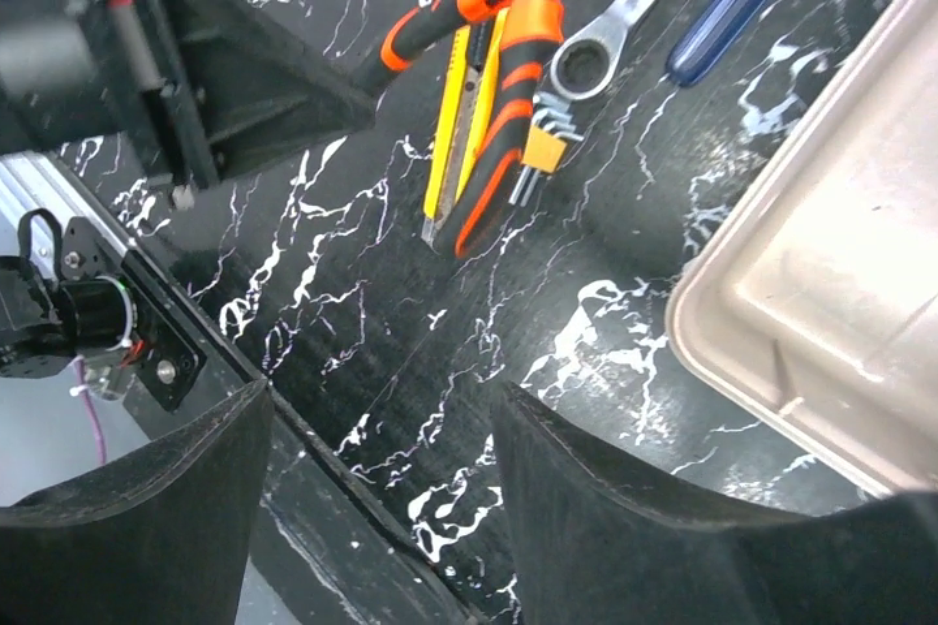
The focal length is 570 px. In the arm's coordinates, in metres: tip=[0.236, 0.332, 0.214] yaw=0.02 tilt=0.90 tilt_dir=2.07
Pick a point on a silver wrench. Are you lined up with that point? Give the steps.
Silver wrench: at (592, 48)
Where the gripper would land, going straight down: (555, 321)
Gap right in the picture ≈ 0.019 m
Gap up in the picture ≈ 0.142 m
Picture right, in the arm's axes = (cos(yaw), sin(yaw)) = (cos(0.02), sin(0.02)) = (1.000, 0.020)
Picture up, in the arm's axes = (-sin(yaw), cos(yaw)) = (-0.020, 1.000)
Move = gap right · picture right + gap up · picture up = 0.019 · (1.000, 0.020) + 0.142 · (-0.020, 1.000) = (0.016, 0.142) m
New position = tip + move = (0.236, 0.332) + (0.016, 0.142) = (0.252, 0.474) m
Length of the move = √(0.016² + 0.142²) = 0.143 m
Lined up (within 0.02 m)? 0.143 ≥ 0.02, so no
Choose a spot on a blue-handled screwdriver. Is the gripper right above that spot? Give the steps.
Blue-handled screwdriver: at (710, 35)
Where the gripper would land, going straight down: (555, 321)
Gap right in the picture ≈ 0.072 m
Gap up in the picture ≈ 0.136 m
Picture right, in the arm's axes = (cos(yaw), sin(yaw)) = (cos(0.02), sin(0.02)) = (1.000, 0.020)
Picture up, in the arm's axes = (-sin(yaw), cos(yaw)) = (-0.020, 1.000)
Move = gap right · picture right + gap up · picture up = 0.072 · (1.000, 0.020) + 0.136 · (-0.020, 1.000) = (0.069, 0.137) m
New position = tip + move = (0.236, 0.332) + (0.069, 0.137) = (0.305, 0.469) m
Length of the move = √(0.069² + 0.137²) = 0.153 m
Lined up (within 0.02 m)? 0.153 ≥ 0.02, so no
